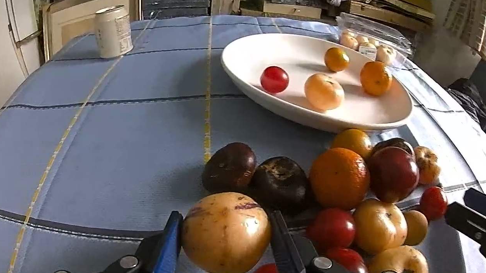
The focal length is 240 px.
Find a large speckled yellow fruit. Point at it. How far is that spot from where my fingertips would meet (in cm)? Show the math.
Where the fingertips would meet: pixel (226, 218), depth ≈ 13.1 cm
Large speckled yellow fruit: pixel (226, 229), depth ≈ 10.1 cm
Forward = object depth - fingertip depth = 10.1 - 13.1 = -3.0 cm
Right of the fingertips ≈ 0.0 cm
Down from the fingertips ≈ -0.3 cm
Distance = √(forward² + right² + down²) = √((-3.0)² + 0.0² + (-0.3)²) = 3.0 cm
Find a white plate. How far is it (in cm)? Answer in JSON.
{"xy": [245, 57], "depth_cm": 31.4}
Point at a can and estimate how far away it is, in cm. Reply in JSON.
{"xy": [114, 42], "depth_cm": 34.1}
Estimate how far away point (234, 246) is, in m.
0.099
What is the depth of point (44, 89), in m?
0.285
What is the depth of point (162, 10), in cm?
114.3
